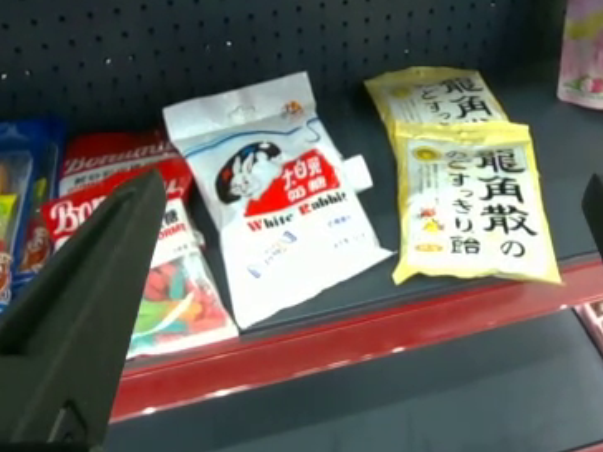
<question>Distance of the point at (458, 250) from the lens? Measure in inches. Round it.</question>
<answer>The point at (458, 250) sits about 17 in away.</answer>
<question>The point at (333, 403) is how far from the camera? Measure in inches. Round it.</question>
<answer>About 31 in from the camera.</answer>
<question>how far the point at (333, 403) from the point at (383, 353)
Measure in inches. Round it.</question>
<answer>That's roughly 15 in.</answer>
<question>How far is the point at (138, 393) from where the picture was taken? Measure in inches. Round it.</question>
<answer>16 in from the camera.</answer>
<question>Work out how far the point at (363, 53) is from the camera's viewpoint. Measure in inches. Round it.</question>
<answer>Depth: 23 in.</answer>
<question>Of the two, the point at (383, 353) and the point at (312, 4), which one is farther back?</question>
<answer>the point at (312, 4)</answer>
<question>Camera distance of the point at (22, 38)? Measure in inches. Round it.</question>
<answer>Approximately 20 in.</answer>
